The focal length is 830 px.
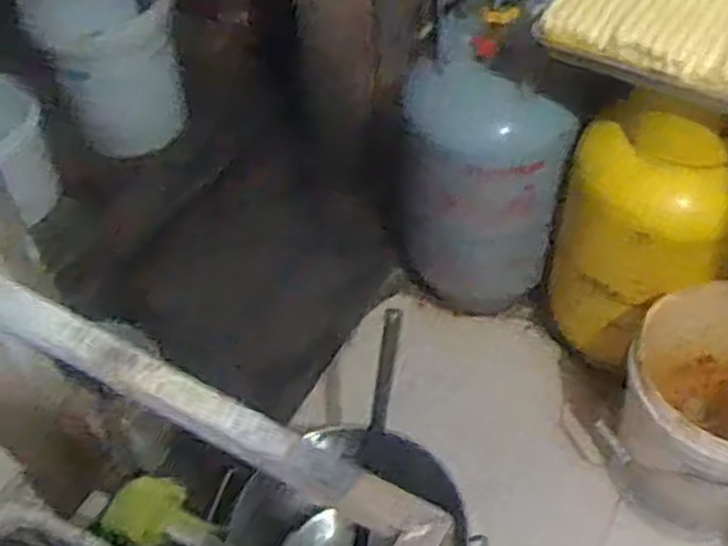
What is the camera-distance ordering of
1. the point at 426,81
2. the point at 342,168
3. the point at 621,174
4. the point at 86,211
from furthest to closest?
the point at 342,168, the point at 86,211, the point at 426,81, the point at 621,174

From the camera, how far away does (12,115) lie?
4.420ft

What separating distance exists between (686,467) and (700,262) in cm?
30.4

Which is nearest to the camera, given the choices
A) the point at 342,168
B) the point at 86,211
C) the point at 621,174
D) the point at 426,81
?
the point at 621,174

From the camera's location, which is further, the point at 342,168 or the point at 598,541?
the point at 342,168

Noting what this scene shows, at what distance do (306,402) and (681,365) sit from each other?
26.95 inches

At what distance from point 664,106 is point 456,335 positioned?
1.953 feet

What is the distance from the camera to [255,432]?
1.984ft

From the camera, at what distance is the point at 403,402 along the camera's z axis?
156.2cm

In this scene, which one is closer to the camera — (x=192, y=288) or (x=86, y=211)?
(x=86, y=211)

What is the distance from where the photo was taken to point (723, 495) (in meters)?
1.234

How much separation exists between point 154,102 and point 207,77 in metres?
0.177

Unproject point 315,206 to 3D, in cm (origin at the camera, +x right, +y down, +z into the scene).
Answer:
(-10.4, -14.6, 183.6)

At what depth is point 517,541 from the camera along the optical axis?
1.399 metres

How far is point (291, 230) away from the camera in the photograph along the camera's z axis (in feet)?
6.200

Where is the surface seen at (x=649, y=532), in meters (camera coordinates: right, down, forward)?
(0.475, 0.433, 1.355)

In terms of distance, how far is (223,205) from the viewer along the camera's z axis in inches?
74.32

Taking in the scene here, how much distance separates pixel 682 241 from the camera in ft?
3.950

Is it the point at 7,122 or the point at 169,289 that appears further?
the point at 169,289

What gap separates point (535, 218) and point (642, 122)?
11.16 inches

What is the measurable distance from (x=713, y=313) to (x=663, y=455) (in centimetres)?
32.6

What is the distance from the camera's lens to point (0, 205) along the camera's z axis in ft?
2.601

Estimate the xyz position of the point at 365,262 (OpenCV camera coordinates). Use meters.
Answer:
(0.004, -0.021, 1.667)
